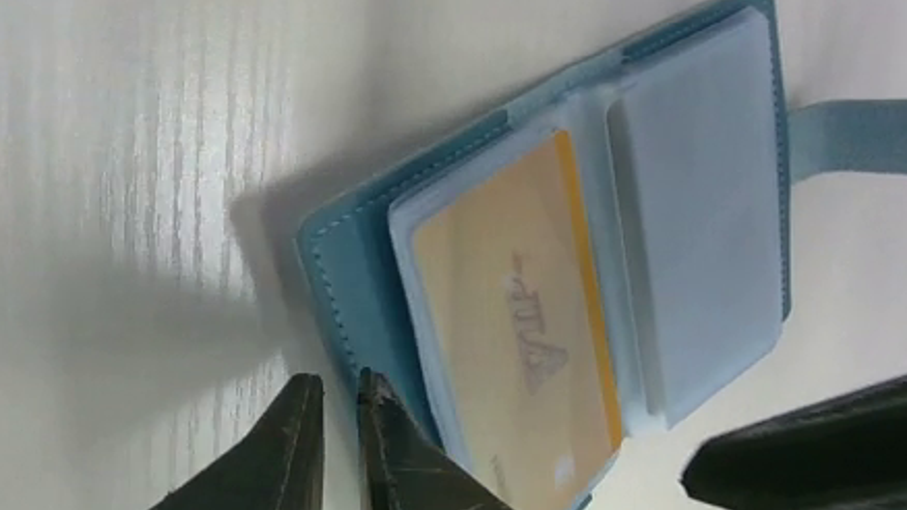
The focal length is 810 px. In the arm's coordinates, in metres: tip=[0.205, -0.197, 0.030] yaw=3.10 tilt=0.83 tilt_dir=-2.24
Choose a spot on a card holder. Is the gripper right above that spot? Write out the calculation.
Card holder: at (692, 152)
Where the gripper would land: (292, 368)
Offset right in the image ≈ 0.106 m
Offset up in the image ≈ 0.040 m
Image right, in the arm's axes = (cos(yaw), sin(yaw)) = (cos(3.10), sin(3.10)) = (-0.999, 0.042)
Image up, in the arm's axes = (-sin(yaw), cos(yaw)) = (-0.042, -0.999)
Move = offset right × image right + offset up × image up = 0.106 × (-0.999, 0.042) + 0.040 × (-0.042, -0.999) = (-0.108, -0.036) m
New position = tip + move = (0.205, -0.197) + (-0.108, -0.036) = (0.097, -0.233) m
Length of the move = √((-0.108)² + (-0.036)²) = 0.114 m
Lined up (within 0.02 m)? 0.114 ≥ 0.02, so no
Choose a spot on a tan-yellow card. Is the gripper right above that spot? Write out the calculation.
Tan-yellow card: at (504, 262)
Where the gripper would land: (292, 368)
Offset right in the image ≈ 0.040 m
Offset up in the image ≈ 0.021 m
Image right, in the arm's axes = (cos(yaw), sin(yaw)) = (cos(3.10), sin(3.10)) = (-0.999, 0.042)
Image up, in the arm's axes = (-sin(yaw), cos(yaw)) = (-0.042, -0.999)
Move = offset right × image right + offset up × image up = 0.040 × (-0.999, 0.042) + 0.021 × (-0.042, -0.999) = (-0.041, -0.019) m
New position = tip + move = (0.205, -0.197) + (-0.041, -0.019) = (0.164, -0.216) m
Length of the move = √((-0.041)² + (-0.019)²) = 0.045 m
Lined up (within 0.02 m)? 0.045 ≥ 0.02, so no
